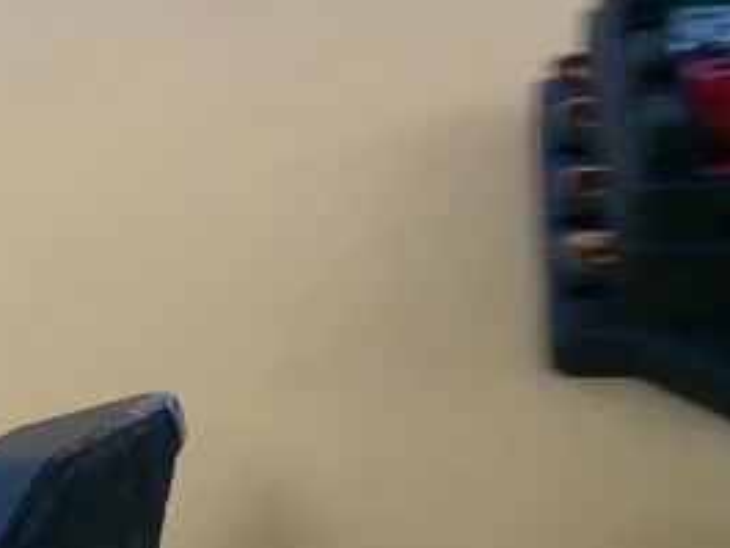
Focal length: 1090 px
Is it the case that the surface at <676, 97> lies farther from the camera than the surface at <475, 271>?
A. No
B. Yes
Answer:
A. No
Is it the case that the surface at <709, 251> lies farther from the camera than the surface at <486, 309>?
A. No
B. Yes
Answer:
A. No
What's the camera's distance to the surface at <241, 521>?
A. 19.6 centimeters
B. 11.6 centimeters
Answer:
B. 11.6 centimeters
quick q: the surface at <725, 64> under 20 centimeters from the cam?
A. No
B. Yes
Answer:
B. Yes
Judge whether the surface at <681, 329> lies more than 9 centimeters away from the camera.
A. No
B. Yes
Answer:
B. Yes
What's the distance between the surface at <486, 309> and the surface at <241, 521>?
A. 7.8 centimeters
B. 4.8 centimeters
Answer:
B. 4.8 centimeters
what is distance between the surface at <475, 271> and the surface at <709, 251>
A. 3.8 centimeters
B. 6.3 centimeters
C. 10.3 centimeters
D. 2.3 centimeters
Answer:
A. 3.8 centimeters
